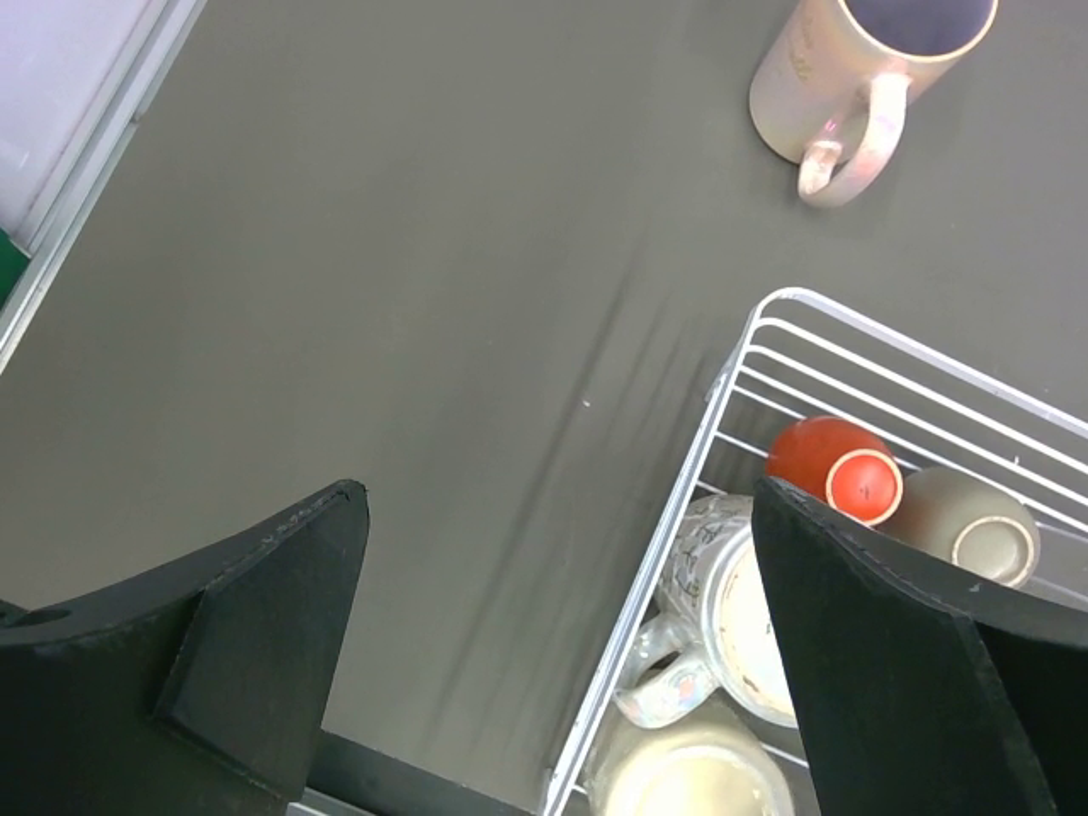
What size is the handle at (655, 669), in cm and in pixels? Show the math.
Real span ≈ 3.9 cm
Edge pixels: (635, 641), (686, 713)
Apparent span = √((686 - 635)² + (713 - 641)²) = 88 px
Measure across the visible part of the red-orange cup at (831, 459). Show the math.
Real span ≈ 7.1 cm
Edge pixels: (780, 433), (901, 495)
Apparent span = √((901 - 780)² + (495 - 433)²) = 136 px
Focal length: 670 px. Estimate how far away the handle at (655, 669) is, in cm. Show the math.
Distance = focal length × real span / apparent span = 670 × 3.9 / 88 = 29.7 cm
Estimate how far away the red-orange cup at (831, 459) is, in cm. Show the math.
Distance = focal length × real span / apparent span = 670 × 7.1 / 136 = 35.0 cm
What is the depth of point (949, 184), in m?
0.437
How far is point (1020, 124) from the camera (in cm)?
44.9
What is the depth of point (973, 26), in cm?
32.8
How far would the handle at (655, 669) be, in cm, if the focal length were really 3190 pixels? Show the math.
Distance = focal length × real span / apparent span = 3190 × 3.9 / 88 = 141.4 cm
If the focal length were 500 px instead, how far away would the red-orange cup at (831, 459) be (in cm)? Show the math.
Distance = focal length × real span / apparent span = 500 × 7.1 / 136 = 26.1 cm
